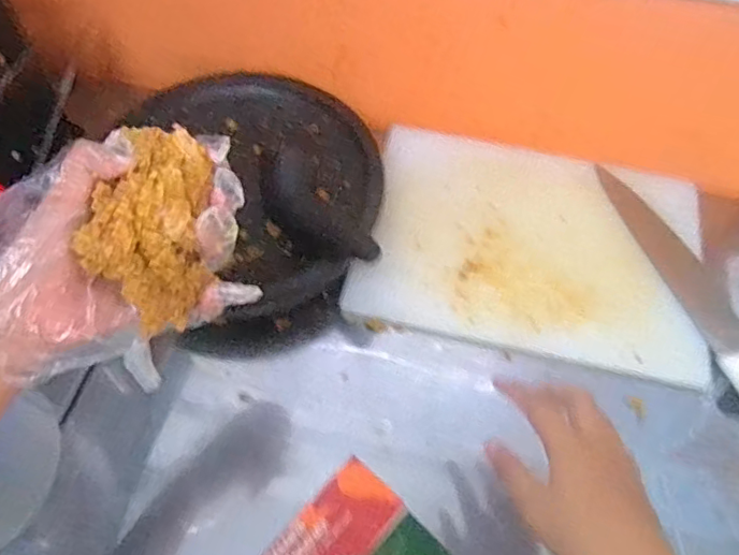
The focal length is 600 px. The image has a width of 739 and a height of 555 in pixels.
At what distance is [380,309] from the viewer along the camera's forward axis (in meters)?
0.593

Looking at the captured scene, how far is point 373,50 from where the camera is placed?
0.638 meters

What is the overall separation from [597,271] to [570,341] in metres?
0.082

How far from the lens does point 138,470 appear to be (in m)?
0.682

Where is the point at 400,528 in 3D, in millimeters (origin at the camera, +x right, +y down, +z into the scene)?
(21, 176, 426)

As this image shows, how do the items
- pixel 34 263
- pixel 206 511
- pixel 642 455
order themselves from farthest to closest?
pixel 206 511, pixel 642 455, pixel 34 263

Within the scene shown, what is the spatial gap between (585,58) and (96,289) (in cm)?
50.4

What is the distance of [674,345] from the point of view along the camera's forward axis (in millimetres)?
564

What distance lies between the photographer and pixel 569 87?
2.064 ft

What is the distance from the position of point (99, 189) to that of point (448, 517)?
487 millimetres

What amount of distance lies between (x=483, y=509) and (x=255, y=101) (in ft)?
1.618

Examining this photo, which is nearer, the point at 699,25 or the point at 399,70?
the point at 699,25

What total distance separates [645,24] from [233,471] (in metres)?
0.638

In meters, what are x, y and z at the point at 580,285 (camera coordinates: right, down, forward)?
(0.207, 0.007, 0.597)

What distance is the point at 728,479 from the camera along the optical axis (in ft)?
1.721

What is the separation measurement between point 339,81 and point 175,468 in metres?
0.483

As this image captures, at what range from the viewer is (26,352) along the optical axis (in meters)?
0.311

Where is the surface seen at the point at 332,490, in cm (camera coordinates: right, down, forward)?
(-2.6, 15.0, 42.7)

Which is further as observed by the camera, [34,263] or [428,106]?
[428,106]

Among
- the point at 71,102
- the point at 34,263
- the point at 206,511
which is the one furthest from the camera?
the point at 206,511

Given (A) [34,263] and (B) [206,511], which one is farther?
(B) [206,511]

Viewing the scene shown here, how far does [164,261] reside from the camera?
1.098ft

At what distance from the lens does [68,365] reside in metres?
0.324
